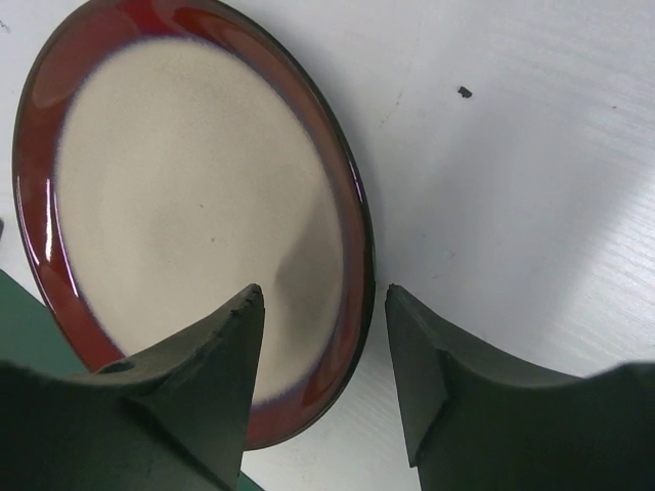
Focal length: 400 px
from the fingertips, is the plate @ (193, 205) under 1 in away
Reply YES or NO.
NO.

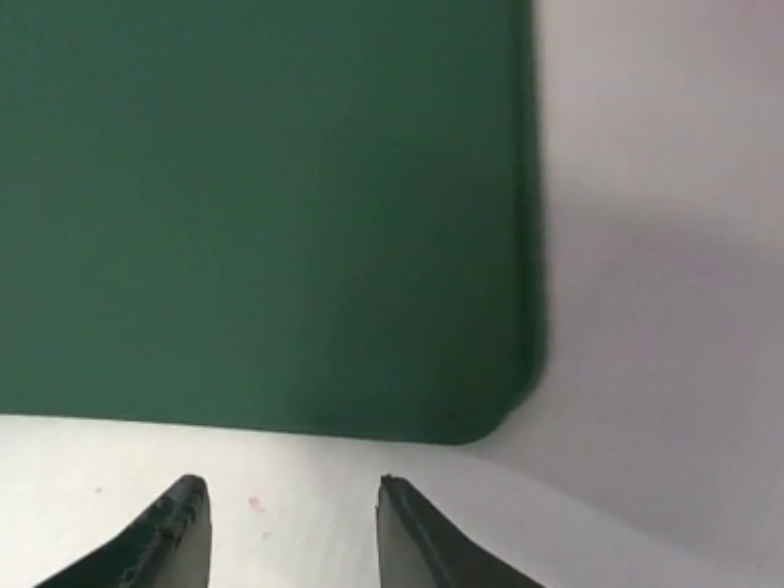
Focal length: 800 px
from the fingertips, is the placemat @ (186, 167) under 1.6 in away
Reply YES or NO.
NO.

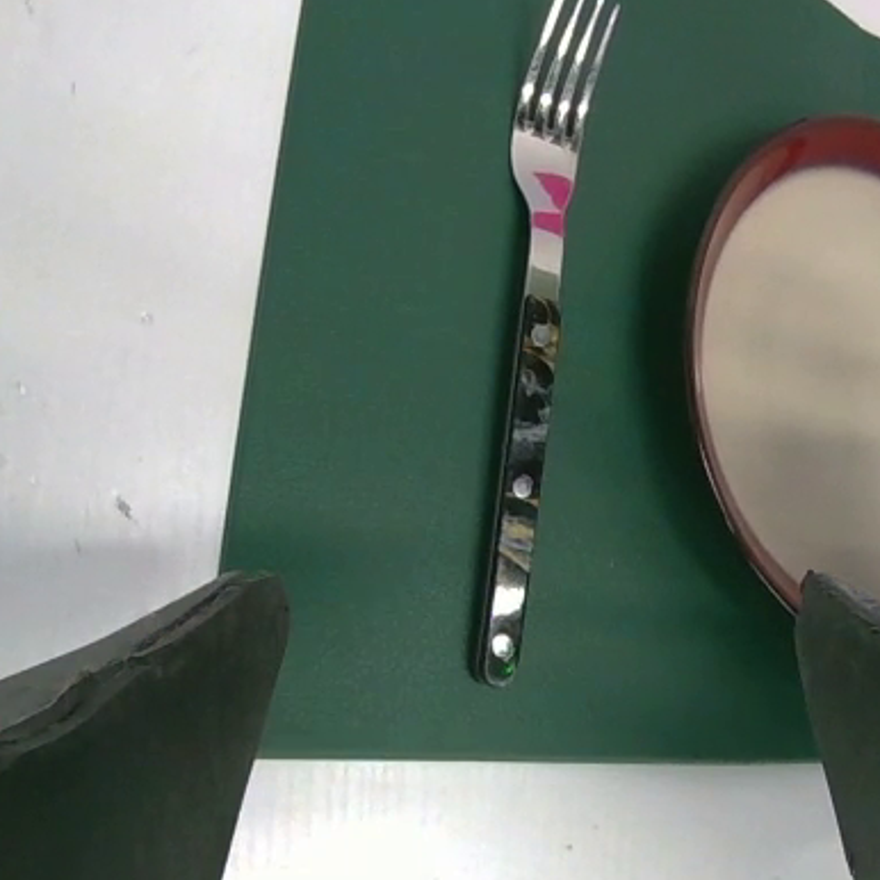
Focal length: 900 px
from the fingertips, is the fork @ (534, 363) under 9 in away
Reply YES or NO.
YES.

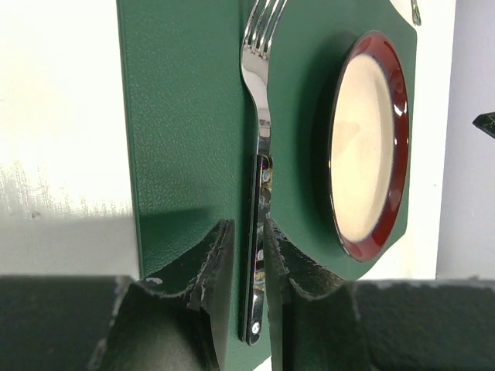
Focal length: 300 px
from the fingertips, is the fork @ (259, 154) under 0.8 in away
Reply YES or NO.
NO.

